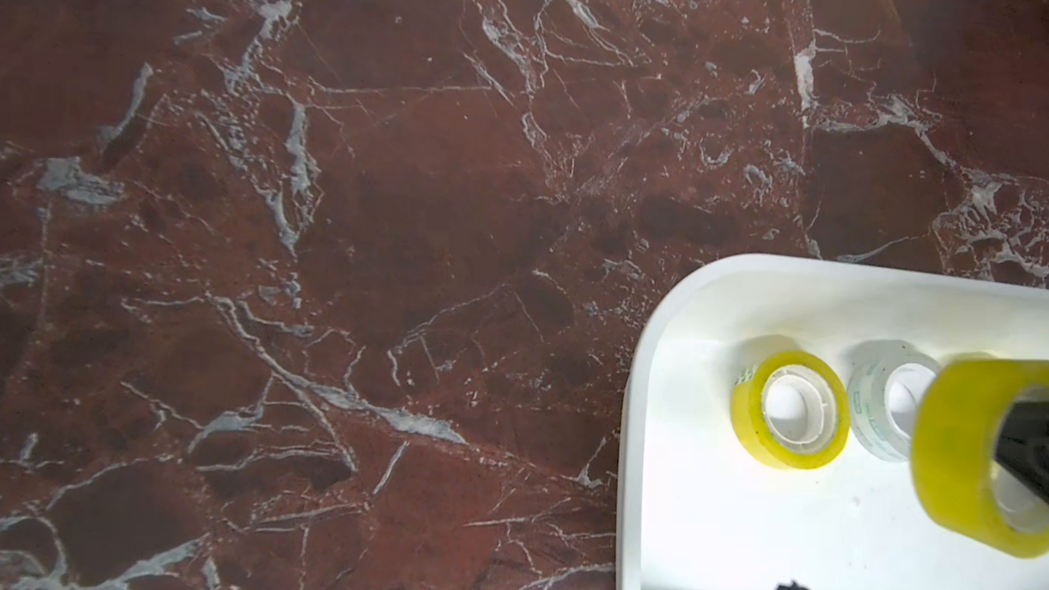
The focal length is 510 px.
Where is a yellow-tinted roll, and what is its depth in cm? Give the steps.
Position in the image: (973, 392)
Edge pixels: (986, 543), (997, 360)
Size in pixels = √((997 − 986)² + (543 − 360)²) = 183 px
Physical size ≈ 4.6 cm
Distance from the camera = focal length × physical size ÷ size in pixels = 510 × 4.6 ÷ 183 = 12.8 cm
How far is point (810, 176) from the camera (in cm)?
27.5
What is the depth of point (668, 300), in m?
0.177
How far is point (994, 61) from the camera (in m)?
0.317
